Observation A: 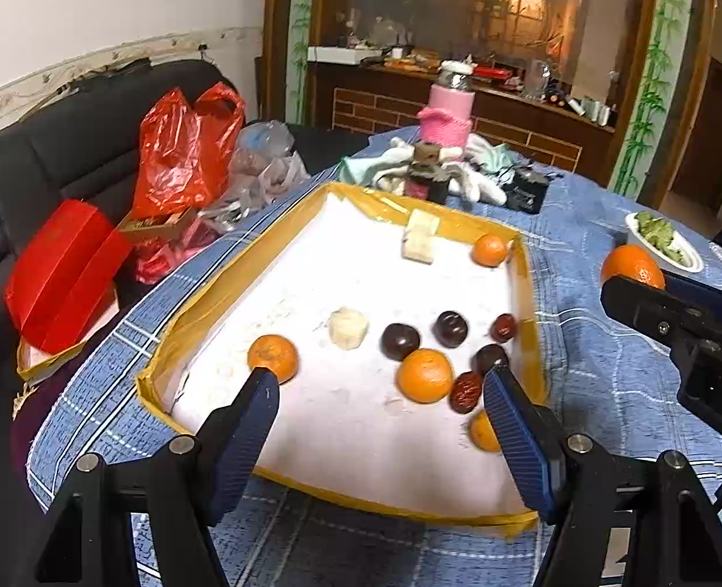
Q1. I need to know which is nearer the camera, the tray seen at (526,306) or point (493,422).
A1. point (493,422)

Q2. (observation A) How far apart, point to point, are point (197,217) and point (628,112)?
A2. 1381mm

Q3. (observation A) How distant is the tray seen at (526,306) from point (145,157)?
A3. 853mm

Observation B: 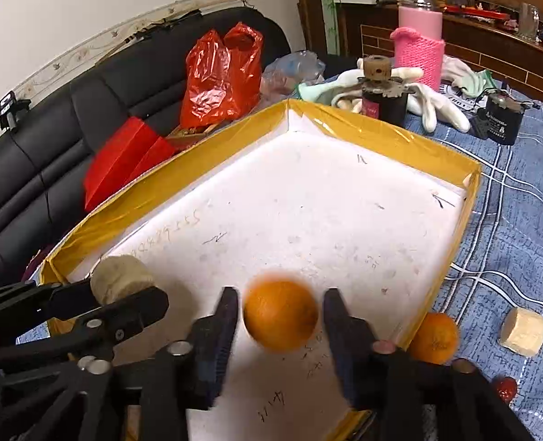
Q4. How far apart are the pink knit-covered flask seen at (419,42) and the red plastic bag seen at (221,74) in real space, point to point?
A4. 603mm

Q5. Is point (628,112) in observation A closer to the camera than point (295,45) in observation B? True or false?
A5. true

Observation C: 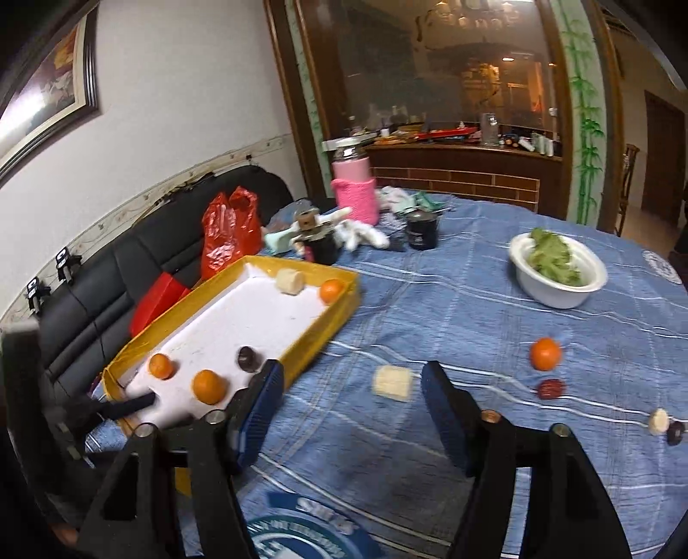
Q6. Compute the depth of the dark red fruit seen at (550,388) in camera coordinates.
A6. 182mm

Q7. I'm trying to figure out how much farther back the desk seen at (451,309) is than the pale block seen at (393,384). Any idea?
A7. 84mm

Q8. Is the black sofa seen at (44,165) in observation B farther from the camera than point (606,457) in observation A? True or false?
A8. true

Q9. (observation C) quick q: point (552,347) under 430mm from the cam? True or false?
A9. true

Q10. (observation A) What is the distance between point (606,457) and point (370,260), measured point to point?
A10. 298mm

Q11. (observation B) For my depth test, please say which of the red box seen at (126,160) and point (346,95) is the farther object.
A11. the red box seen at (126,160)

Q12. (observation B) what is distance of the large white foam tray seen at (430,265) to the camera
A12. 177mm

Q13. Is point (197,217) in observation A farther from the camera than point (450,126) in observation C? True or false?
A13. false

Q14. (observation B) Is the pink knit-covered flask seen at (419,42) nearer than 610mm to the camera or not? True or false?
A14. true

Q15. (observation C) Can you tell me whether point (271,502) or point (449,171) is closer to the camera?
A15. point (271,502)

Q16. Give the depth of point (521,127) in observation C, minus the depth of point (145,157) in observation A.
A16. 121mm

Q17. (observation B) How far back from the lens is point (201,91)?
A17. 765mm

